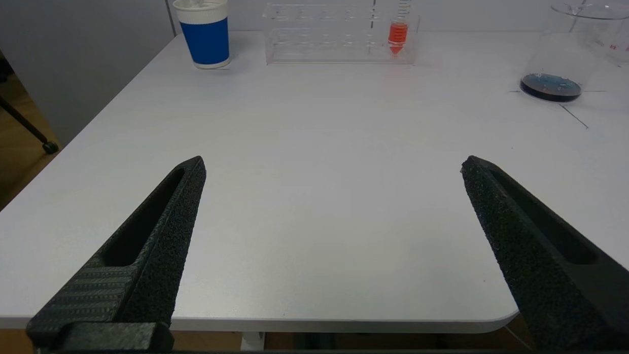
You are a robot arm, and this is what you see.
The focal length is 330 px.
Q1. please estimate depth for the point at 506,309
No need to be exact.
A1. 22 centimeters

Q2. How far away from the viewer does the point at 300,281 sit? No need to be exact.
A2. 23 centimeters

Q3. Estimate how far from the lens the point at 44,155 is. No need to be exact.
A3. 156 centimeters

Q4. Give me the range from the camera to the point at 368,286. No need to be exact.
A4. 23 centimeters

Q5. In this picture, how far from the camera is the point at 616,323? No need to be exact.
A5. 6 centimeters

Q6. If you measured from the camera, would the point at 211,297 or the point at 99,31 be closer?
A6. The point at 211,297

Q7. I want to know how far the point at 368,286 is from the point at 44,155. No need to be exact.
A7. 191 centimeters

